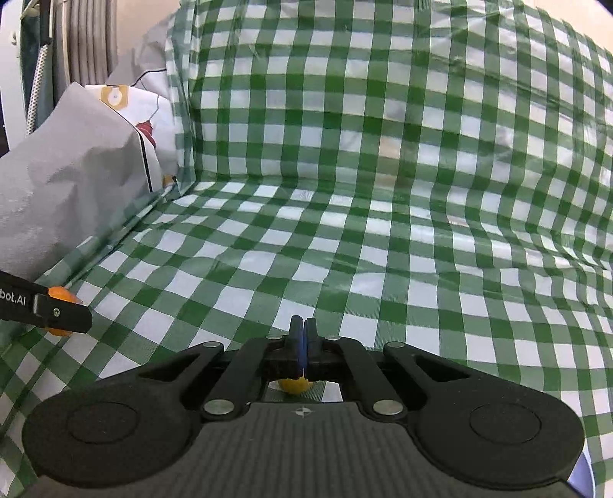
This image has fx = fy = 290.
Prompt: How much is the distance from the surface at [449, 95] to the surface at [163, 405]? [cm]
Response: Approx. 47.3 cm

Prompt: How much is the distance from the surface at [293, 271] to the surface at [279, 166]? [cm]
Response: Approx. 22.2 cm

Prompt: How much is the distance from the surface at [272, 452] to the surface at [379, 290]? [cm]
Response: Approx. 26.3 cm

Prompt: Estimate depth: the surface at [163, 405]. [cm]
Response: Approx. 5.2 cm

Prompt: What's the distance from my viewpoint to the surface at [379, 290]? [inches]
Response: Approx. 11.5 in

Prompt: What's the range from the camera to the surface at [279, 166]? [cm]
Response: Approx. 45.8 cm

